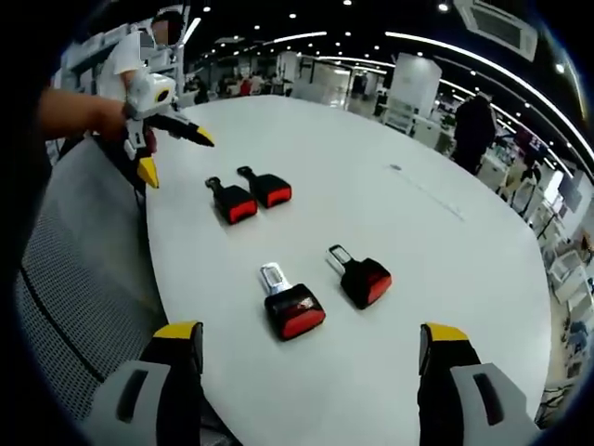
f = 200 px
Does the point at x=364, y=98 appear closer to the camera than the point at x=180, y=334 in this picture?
Nope
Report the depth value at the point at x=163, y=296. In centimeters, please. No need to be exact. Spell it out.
Nineteen centimetres
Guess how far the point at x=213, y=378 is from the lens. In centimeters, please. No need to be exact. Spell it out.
Fourteen centimetres
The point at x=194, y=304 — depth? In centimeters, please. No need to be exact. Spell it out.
Nineteen centimetres
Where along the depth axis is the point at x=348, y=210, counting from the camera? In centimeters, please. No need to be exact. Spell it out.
Thirty-four centimetres
